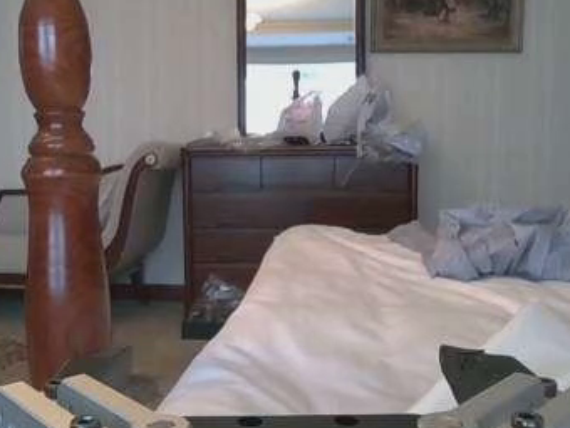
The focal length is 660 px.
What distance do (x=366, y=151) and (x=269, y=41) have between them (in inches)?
36.82

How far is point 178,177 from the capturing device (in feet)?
12.20

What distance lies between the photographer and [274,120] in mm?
3702

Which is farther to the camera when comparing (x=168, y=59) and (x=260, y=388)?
(x=168, y=59)

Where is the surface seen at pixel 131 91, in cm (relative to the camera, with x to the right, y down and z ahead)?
(-88.8, -71.0, 378.3)

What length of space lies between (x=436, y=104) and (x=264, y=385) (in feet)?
10.71

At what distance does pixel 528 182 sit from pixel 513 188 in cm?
8.8

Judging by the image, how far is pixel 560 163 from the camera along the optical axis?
3668mm

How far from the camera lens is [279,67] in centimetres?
367.8

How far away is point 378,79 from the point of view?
3.69 metres

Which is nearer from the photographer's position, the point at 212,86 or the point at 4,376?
the point at 4,376

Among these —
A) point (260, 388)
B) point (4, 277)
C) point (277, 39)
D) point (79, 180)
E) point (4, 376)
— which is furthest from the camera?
point (277, 39)

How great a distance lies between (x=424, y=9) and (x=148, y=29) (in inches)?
61.15

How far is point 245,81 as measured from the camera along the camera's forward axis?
367.8 centimetres

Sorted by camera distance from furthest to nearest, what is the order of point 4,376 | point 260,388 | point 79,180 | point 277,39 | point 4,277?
point 277,39 > point 4,277 > point 4,376 > point 79,180 > point 260,388

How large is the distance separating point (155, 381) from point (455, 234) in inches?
61.58

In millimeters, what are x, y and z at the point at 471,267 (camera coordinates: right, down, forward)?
(321, 92, 1159)

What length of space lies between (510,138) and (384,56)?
0.82 metres

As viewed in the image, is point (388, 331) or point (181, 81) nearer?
point (388, 331)

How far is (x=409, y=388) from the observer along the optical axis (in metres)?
0.64

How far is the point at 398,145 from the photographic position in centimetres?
320.7

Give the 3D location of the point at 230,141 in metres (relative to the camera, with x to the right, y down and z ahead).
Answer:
(-0.282, -0.373, 3.404)

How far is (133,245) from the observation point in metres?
3.25
